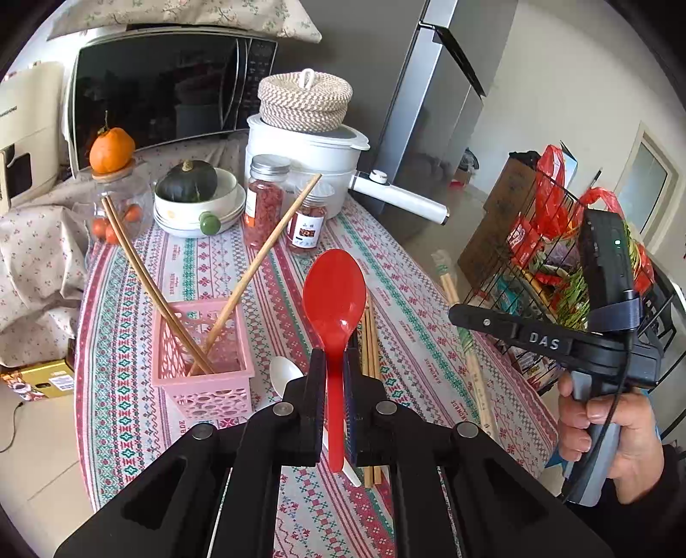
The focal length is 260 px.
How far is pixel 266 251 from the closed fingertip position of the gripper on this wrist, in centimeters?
10.6

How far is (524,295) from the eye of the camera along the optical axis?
0.402m

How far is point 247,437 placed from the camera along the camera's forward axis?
2.52 inches

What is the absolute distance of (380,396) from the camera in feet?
0.294

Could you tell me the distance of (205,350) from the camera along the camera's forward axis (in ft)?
0.714

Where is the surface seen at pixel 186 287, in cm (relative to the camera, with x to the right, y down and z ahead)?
(-20.9, -0.3, 32.9)

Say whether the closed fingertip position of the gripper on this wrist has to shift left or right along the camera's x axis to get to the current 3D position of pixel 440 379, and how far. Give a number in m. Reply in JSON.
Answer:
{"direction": "right", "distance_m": 0.143}

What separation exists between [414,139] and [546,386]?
0.640 meters

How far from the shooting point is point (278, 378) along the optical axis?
0.873ft

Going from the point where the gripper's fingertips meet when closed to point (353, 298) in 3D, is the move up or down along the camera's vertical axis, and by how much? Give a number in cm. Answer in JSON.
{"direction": "up", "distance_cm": 3.0}

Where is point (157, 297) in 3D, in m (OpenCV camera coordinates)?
(-0.144, 0.006, 0.179)

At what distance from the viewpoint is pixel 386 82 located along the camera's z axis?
0.491 m

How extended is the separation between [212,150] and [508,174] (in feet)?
3.731

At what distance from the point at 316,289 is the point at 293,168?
32.9cm

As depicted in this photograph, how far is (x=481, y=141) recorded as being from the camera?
2157 millimetres

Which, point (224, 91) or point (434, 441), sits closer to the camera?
point (434, 441)

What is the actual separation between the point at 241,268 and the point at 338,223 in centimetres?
24.4

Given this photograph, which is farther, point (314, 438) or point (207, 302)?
point (207, 302)

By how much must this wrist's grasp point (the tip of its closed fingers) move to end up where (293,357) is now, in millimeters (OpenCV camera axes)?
(-50, 46, 173)

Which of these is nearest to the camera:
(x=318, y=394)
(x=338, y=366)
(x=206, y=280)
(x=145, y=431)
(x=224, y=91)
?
(x=318, y=394)

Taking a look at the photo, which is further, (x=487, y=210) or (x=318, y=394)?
(x=487, y=210)

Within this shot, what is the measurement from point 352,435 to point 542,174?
1.686 feet

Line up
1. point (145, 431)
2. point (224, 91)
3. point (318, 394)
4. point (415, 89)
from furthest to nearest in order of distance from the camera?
1. point (415, 89)
2. point (224, 91)
3. point (145, 431)
4. point (318, 394)

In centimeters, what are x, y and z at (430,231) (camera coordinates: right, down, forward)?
(53.7, -32.7, 140.0)

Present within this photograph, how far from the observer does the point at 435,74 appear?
43.2cm

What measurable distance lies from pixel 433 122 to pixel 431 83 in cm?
16.1

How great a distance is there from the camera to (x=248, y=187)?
0.359 metres
